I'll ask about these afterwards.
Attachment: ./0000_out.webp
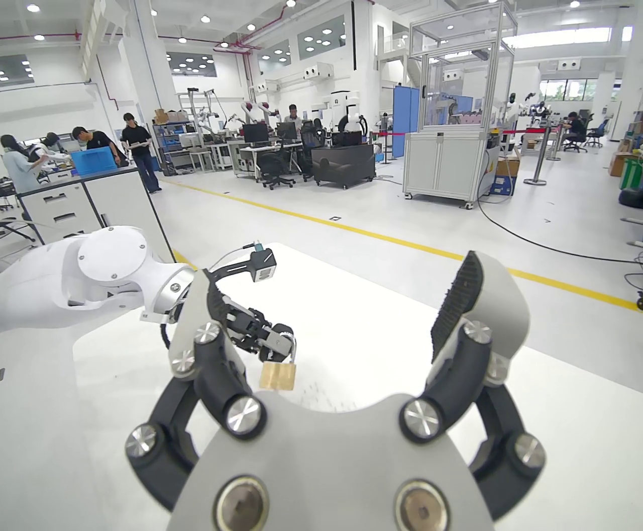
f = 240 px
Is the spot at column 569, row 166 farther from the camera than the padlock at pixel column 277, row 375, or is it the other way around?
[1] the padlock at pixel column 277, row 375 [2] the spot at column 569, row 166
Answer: 2
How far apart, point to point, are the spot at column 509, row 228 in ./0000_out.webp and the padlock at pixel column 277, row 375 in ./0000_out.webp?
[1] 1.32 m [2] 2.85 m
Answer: 2
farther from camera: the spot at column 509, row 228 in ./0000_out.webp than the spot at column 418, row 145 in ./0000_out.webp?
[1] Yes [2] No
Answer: 2
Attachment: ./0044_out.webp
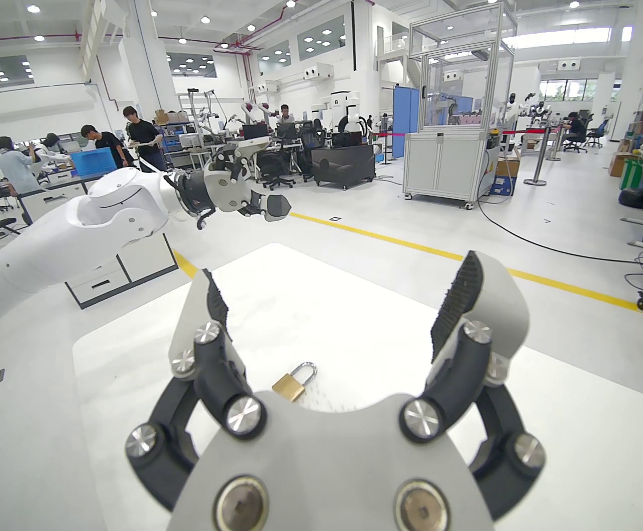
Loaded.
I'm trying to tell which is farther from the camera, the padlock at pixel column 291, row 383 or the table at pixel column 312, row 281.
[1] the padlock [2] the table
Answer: 2
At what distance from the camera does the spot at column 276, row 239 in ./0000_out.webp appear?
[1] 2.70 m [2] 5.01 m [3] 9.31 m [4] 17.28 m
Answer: 1
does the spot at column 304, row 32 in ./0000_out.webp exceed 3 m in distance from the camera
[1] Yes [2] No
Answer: 1
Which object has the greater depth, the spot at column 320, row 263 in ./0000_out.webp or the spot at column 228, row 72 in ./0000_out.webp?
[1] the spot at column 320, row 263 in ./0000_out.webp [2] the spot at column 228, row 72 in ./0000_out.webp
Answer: 2
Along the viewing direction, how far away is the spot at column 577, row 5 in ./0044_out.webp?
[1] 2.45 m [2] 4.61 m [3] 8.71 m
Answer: 2
